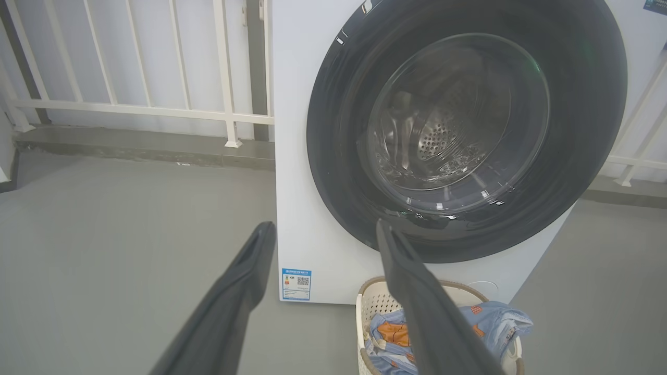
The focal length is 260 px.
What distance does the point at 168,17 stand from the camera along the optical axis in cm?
95.7

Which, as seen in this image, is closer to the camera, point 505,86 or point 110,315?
point 505,86

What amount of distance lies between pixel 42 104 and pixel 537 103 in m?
1.755

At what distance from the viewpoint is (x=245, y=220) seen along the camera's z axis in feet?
2.928

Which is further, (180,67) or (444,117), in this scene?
(180,67)

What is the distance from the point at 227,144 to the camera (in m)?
1.211

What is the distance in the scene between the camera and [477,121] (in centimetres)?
44.3

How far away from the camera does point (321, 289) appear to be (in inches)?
23.04

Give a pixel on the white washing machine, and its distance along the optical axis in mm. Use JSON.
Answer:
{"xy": [308, 208], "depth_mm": 481}

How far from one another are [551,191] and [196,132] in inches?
53.68

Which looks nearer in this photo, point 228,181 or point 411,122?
point 411,122

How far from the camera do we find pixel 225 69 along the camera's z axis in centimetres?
101.6

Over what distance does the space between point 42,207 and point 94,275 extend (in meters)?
0.461

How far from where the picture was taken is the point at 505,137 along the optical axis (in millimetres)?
444

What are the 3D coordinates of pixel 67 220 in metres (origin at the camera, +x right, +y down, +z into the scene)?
(-0.851, 0.134, 0.804)

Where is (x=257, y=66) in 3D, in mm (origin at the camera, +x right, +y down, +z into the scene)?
(-298, -459, 1051)

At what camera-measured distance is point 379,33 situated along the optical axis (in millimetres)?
321

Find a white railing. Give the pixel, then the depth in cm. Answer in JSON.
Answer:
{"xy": [156, 109], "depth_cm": 112.7}

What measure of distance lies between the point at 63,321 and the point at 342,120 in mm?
728

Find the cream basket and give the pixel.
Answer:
(365, 308)
